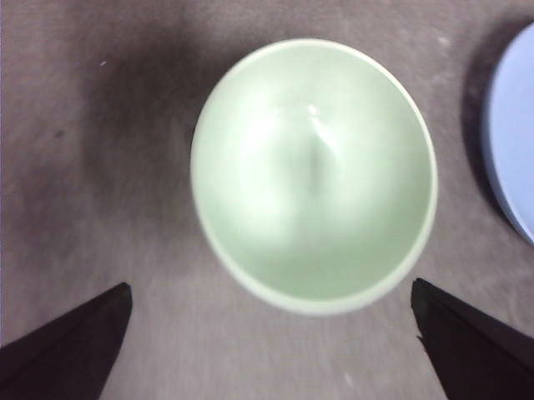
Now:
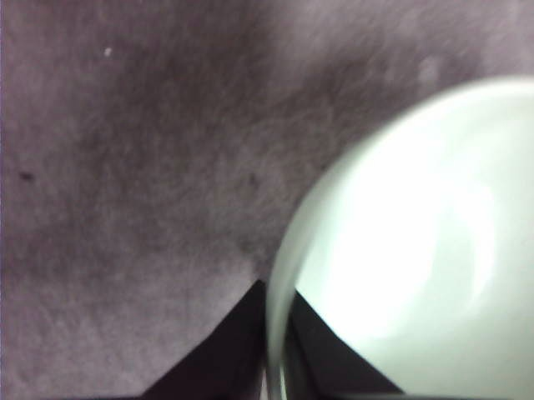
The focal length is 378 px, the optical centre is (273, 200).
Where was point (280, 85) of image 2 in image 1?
[205, 76]
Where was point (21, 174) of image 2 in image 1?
[56, 132]
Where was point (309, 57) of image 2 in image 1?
[221, 60]
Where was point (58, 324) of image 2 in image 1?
[81, 221]
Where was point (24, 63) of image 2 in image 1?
[56, 72]
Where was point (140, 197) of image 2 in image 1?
[126, 143]
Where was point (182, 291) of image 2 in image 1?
[155, 200]
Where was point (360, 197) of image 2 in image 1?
[257, 133]
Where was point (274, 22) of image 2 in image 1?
[198, 42]
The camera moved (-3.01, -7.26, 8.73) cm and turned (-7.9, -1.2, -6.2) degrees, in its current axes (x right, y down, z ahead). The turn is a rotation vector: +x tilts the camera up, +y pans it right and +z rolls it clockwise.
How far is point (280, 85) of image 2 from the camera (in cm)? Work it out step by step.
Same point in image 1: (205, 76)
Lens distortion: small
Corrected for the turn = (205, 76) rotated by (7.9, 1.2, 6.2) degrees = (227, 9)
Parallax in y = 9 - 85 = -76 px
Pixels from centre = 9 - 200 = -191 px
Depth = (focal length × move down - pixels from centre × move ahead) / parallax = (378 × (-7.26) - (-191) × 8.73) / (-76) = (-2744.28 - (-1667.43)) / (-76) = -1076.85 / (-76) = 14.2 cm
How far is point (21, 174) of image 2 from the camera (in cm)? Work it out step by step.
Same point in image 1: (56, 132)
Lens distortion: small
Corrected for the turn = (56, 132) rotated by (7.9, 1.2, 6.2) degrees = (70, 54)
Parallax in y = 54 - 174 = -120 px
Pixels from centre = 54 - 200 = -146 px
Depth = (focal length × move down - pixels from centre × move ahead) / parallax = (378 × (-7.26) - (-146) × 8.73) / (-120) = (-2744.28 - (-1274.58)) / (-120) = -1469.7 / (-120) = 12.2 cm
